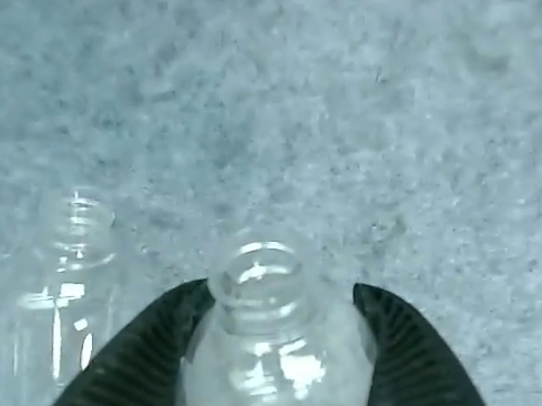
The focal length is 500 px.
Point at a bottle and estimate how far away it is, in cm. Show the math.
Position in the image: (67, 277)
Edge pixels: (10, 305), (115, 315)
Size in the image = √((115 - 10)² + (315 - 305)²) = 105 px
Physical size ≈ 3.6 cm
Distance from the camera = focal length × physical size / size in the image = 500 × 3.6 / 105 = 17.1 cm
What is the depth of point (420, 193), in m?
0.160
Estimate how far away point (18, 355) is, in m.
0.185
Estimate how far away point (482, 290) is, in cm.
17.3
